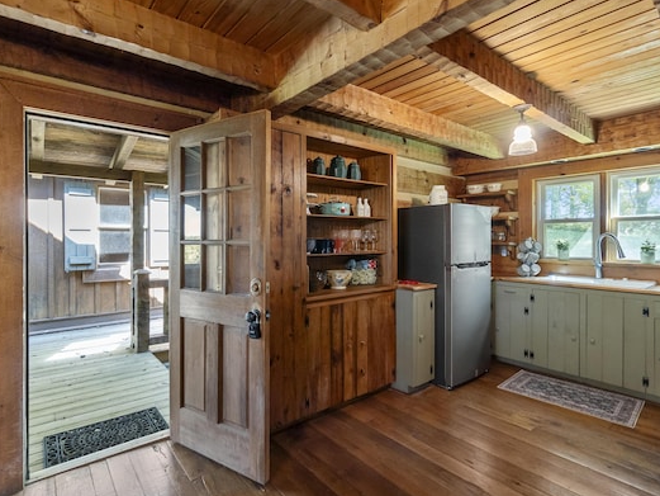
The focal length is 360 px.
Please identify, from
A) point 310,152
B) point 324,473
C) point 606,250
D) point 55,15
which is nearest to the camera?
point 55,15

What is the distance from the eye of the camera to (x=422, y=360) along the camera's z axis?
10.8 ft

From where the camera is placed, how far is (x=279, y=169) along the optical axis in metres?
2.51

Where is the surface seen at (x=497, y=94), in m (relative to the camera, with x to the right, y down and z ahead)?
(1.13, -1.05, 2.54)

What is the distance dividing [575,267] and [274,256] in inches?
138

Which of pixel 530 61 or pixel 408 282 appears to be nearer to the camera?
pixel 530 61

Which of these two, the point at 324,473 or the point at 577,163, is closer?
the point at 324,473

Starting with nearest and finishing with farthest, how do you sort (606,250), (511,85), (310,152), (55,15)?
(55,15) → (511,85) → (310,152) → (606,250)

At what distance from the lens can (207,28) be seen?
1977mm

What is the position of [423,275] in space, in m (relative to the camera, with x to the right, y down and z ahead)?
(0.88, 0.26, 3.51)

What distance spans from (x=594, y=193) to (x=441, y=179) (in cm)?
156

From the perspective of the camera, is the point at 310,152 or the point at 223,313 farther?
the point at 310,152

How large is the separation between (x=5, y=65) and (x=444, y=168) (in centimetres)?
426

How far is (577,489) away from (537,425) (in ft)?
2.30

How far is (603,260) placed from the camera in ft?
13.0

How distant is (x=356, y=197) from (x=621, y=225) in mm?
2761

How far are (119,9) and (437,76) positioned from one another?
6.86 feet

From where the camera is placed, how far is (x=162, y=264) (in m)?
6.83

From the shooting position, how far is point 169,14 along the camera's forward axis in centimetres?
184

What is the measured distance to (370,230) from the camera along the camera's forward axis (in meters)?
3.48

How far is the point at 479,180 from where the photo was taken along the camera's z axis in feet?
16.0

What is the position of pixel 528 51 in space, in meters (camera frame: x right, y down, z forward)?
(1.24, -1.24, 2.35)

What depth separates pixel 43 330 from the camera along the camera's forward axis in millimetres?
5457
